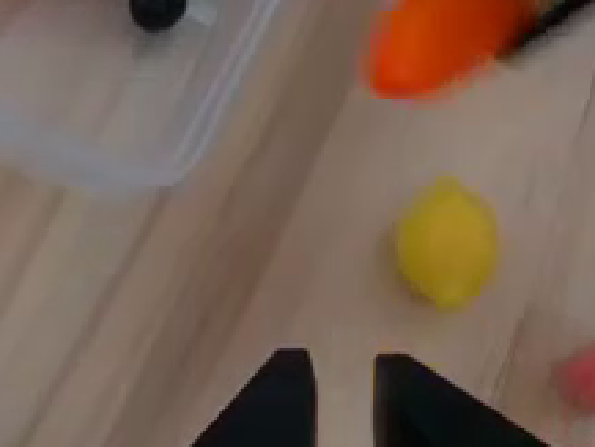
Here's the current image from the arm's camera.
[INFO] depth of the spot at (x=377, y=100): 414mm
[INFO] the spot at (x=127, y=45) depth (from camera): 388mm
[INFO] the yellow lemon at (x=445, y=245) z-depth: 353mm
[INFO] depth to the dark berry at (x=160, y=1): 379mm
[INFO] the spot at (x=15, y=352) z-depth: 321mm
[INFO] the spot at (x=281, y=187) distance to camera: 381mm
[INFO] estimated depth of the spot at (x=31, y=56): 372mm
